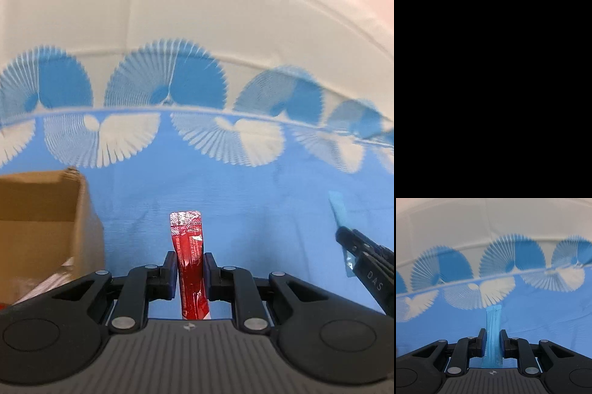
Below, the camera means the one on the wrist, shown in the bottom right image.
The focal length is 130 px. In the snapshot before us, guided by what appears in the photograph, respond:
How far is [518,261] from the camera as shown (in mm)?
493

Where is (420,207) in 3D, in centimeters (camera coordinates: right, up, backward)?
(-28.6, 34.8, -36.7)

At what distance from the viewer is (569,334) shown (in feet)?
0.83

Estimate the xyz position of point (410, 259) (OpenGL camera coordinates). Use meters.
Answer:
(-0.334, 0.150, -0.440)

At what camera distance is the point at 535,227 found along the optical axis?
0.45 m

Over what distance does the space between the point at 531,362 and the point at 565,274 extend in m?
0.47

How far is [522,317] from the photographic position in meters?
0.32

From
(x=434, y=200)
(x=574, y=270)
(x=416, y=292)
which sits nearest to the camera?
(x=434, y=200)

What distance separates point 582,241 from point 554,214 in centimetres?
17.8

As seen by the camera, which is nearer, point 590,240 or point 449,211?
point 449,211

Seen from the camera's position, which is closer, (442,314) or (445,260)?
(442,314)

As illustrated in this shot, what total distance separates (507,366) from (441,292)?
0.38 meters

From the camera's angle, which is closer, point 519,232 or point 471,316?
point 471,316

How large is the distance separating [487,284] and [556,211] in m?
0.42

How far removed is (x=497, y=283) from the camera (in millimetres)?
469

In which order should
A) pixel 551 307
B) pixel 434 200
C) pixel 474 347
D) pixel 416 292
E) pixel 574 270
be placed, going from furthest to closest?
pixel 416 292 → pixel 574 270 → pixel 434 200 → pixel 551 307 → pixel 474 347

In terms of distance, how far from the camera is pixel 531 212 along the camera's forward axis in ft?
1.38

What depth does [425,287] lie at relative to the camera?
1.614 feet

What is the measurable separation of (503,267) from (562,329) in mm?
320

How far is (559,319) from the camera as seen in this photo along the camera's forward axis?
0.29 metres

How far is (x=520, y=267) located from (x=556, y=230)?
0.22m

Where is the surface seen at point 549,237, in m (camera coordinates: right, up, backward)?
(0.224, 0.236, -0.461)

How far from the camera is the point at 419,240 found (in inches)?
16.47
